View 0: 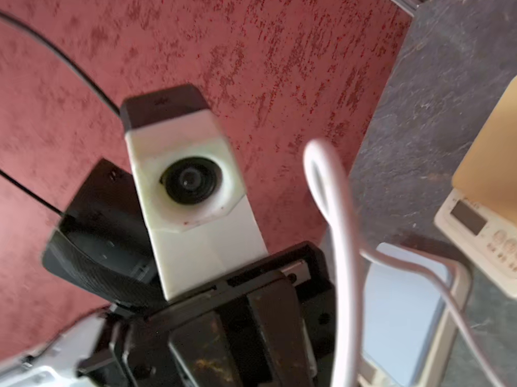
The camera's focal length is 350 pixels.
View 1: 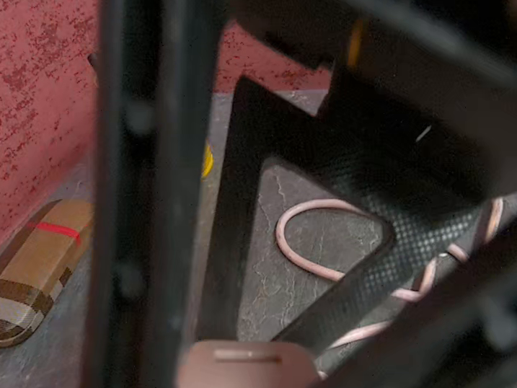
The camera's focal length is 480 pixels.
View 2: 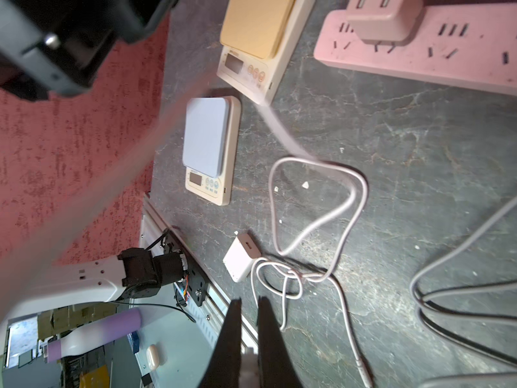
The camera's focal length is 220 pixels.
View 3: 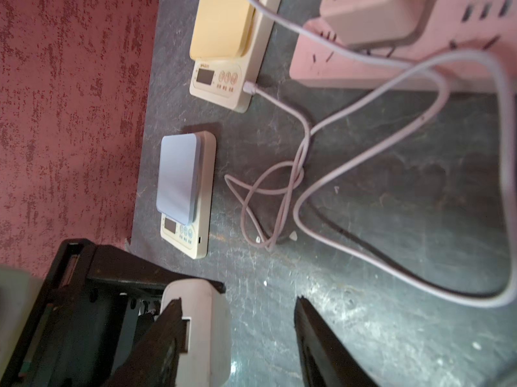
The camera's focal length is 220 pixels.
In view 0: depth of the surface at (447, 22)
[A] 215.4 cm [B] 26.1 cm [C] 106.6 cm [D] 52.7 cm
[D] 52.7 cm
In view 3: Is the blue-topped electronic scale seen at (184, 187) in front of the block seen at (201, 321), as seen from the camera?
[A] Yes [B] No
[B] No
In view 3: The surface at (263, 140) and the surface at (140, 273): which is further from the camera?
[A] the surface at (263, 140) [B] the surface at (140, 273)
[A] the surface at (263, 140)
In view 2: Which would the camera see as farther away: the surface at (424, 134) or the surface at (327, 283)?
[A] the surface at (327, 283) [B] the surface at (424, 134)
[A] the surface at (327, 283)
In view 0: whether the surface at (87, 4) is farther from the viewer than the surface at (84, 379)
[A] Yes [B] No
[A] Yes
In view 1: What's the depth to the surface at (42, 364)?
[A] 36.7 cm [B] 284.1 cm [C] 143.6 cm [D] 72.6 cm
[A] 36.7 cm
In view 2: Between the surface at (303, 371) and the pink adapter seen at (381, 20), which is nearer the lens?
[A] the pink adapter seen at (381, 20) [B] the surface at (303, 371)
[A] the pink adapter seen at (381, 20)
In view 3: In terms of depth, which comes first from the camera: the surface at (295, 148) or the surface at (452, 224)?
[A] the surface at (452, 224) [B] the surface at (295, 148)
[A] the surface at (452, 224)
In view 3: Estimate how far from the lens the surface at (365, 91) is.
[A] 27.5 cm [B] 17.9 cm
[B] 17.9 cm
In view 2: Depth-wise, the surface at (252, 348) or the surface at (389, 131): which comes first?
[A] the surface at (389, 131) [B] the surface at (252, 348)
[A] the surface at (389, 131)
